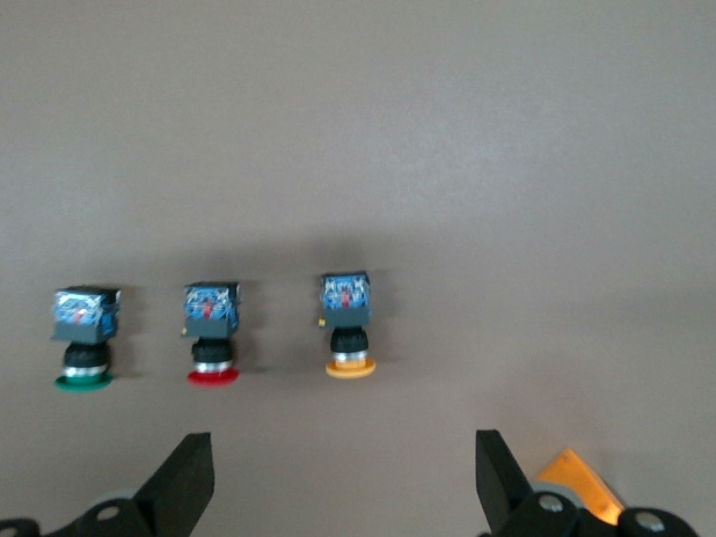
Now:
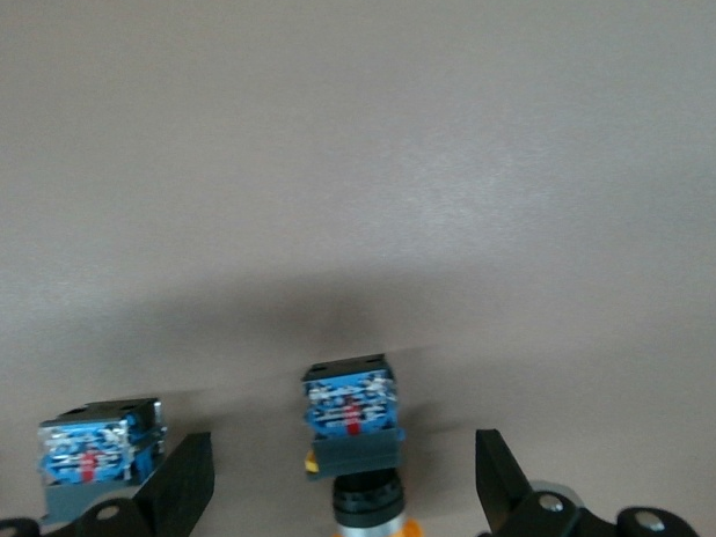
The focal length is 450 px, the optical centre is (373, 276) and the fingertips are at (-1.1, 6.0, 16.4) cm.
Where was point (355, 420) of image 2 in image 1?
[346, 299]
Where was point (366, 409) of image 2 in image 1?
[353, 294]
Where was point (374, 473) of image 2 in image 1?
[354, 327]
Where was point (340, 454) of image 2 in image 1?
[337, 316]
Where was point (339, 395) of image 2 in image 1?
[340, 286]
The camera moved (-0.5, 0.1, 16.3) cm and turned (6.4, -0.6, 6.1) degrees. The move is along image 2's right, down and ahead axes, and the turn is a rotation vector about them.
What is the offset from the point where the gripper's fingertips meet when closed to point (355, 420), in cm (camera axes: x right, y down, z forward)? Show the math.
Same point in image 1: (346, 299)
Lens distortion: small
Without the rotation = (346, 299) rotated by (-6.4, 0.6, -6.1) degrees = (356, 352)
Shift in y = 352 − 420 = -68 px
Pixels from centre = 352 − 276 = 76 px
Depth = (focal length × move down − pixels from centre × move ahead) / shift = (450 × 0.1 − 76 × 16.3) / (-68) = (45 − 1238.8) / (-68) = -1193.8 / (-68) = 17.6 cm
Right of the camera = (x − centre x) × depth / focal length = (355 − 373) × 17.6 / 450 = -0.7 cm
Down from the camera = (y − centre y) × depth / focal length = (420 − 276) × 17.6 / 450 = 5.6 cm
From the fingertips = (right, down, depth) − fingertips = (-0.7, 5.6, 17.6) − (-1.1, 6.0, 16.4) = (0.4, -0.4, 1.2) cm
Is that point where the fingertips would close? maybe
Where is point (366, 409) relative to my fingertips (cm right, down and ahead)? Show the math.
Same point in image 1: (353, 294)
Lens distortion: small
Without the rotation = (353, 294) rotated by (-6.4, 0.6, -6.1) degrees = (362, 346)
Shift in y = 346 − 409 = -63 px
Pixels from centre = 346 − 276 = 70 px
Depth = (focal length × move down − pixels from centre × move ahead) / shift = (450 × 0.1 − 70 × 16.3) / (-63) = (45 − 1141) / (-63) = -1096 / (-63) = 17.4 cm
Right of the camera = (x − centre x) × depth / focal length = (366 − 373) × 17.4 / 450 = -0.3 cm
Down from the camera = (y − centre y) × depth / focal length = (409 − 276) × 17.4 / 450 = 5.1 cm
From the fingertips = (right, down, depth) − fingertips = (-0.3, 5.1, 17.4) − (-1.1, 6.0, 16.4) = (0.8, -0.9, 1.0) cm
Is that point where the fingertips would close? maybe
